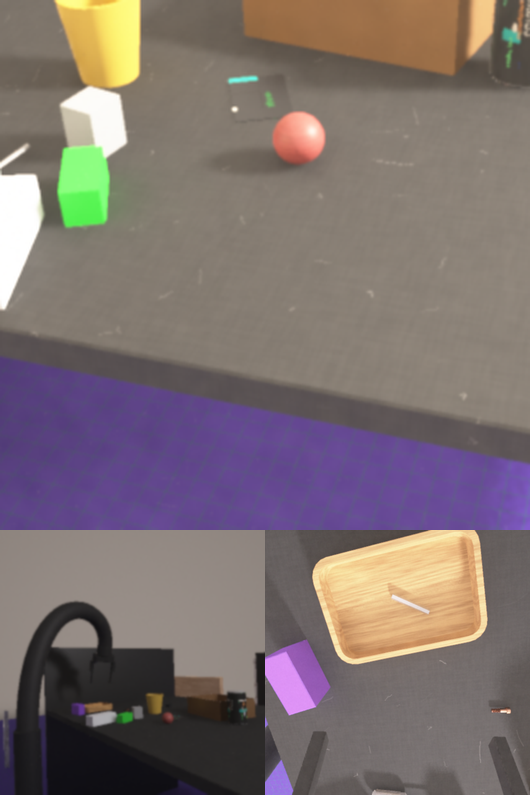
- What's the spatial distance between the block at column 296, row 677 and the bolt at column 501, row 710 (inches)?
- 9.3 inches
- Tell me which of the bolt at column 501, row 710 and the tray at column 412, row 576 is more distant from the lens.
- the bolt
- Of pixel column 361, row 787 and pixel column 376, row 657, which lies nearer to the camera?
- pixel column 376, row 657
